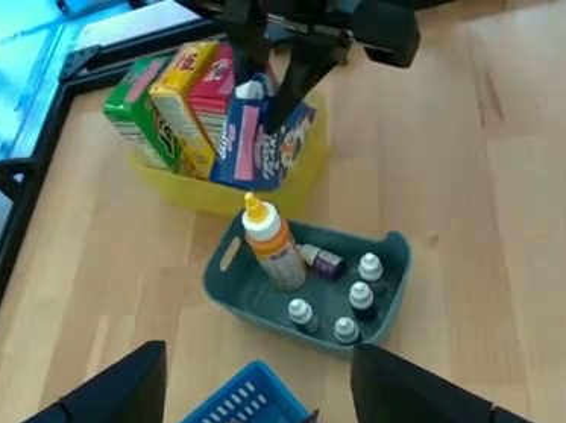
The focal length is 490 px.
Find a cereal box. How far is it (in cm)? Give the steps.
Location: (132, 112)
Opposite edges: (131, 69), (155, 167)
Apparent span = √((155 - 131)² + (167 - 69)²) = 101 px
Physical span ≈ 9.7 cm
Depth = focal length · physical span / apparent span = 490 · 9.7 / 101 = 47.1 cm
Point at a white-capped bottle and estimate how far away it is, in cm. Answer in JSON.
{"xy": [304, 319], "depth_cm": 39.6}
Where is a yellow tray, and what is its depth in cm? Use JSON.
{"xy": [205, 196], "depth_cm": 50.2}
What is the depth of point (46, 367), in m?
0.509
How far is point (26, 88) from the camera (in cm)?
261.5
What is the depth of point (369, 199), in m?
0.462
